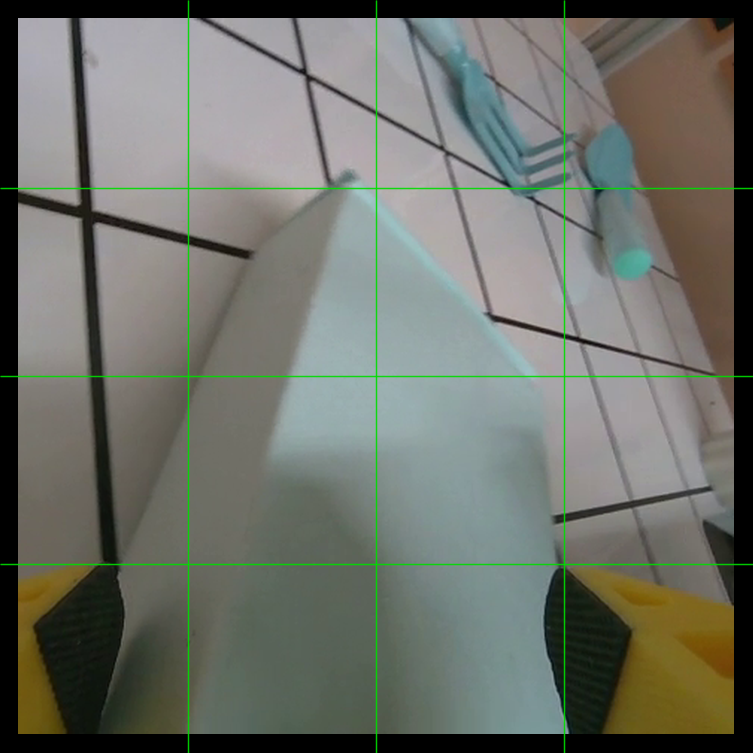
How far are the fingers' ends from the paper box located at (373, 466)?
Approx. 40 mm.
